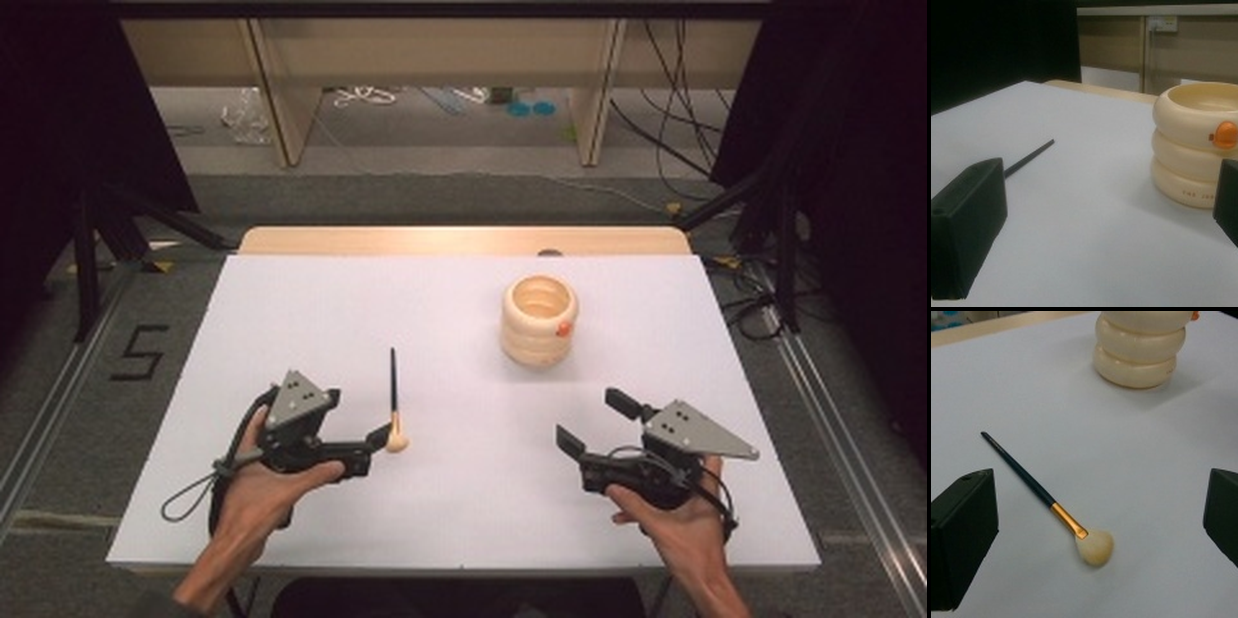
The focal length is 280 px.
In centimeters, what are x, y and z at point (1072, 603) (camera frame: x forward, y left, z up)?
(17.3, 0.8, -8.7)

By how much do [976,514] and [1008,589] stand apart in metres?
0.116

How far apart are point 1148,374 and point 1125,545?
0.644ft

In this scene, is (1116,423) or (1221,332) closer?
(1116,423)

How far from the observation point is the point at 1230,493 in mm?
87

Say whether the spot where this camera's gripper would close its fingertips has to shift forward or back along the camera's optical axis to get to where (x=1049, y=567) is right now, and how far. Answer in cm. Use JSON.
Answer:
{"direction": "forward", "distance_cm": 7.4}

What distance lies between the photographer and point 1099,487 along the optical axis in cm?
23.9

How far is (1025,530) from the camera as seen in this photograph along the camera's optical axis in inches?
8.06

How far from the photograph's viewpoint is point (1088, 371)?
0.375 meters

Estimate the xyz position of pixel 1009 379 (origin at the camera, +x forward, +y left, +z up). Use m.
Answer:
(0.345, 0.094, 0.107)

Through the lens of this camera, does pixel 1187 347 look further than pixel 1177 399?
Yes

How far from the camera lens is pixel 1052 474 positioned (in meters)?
0.244

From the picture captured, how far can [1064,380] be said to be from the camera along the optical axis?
354mm

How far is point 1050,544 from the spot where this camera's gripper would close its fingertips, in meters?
0.105

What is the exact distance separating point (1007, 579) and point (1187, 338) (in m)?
0.487

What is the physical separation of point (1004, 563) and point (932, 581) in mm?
127

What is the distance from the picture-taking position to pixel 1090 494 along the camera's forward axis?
23.3 centimetres

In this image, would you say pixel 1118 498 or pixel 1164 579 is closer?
pixel 1164 579

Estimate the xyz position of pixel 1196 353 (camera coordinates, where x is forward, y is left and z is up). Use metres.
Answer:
(0.446, -0.179, 0.178)

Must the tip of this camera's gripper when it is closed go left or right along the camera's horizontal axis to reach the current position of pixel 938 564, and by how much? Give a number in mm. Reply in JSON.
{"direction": "left", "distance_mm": 43}

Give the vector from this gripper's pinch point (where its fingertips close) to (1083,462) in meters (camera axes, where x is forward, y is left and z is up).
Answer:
(0.145, 0.009, 0.008)

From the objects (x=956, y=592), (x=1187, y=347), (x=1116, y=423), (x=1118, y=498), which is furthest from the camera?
(x=1187, y=347)

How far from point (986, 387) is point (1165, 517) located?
250mm

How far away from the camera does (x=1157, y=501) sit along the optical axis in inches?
9.25

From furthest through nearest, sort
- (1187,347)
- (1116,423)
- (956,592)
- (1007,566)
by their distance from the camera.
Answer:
(1187,347)
(1116,423)
(1007,566)
(956,592)

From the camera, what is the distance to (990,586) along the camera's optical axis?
0.175 m
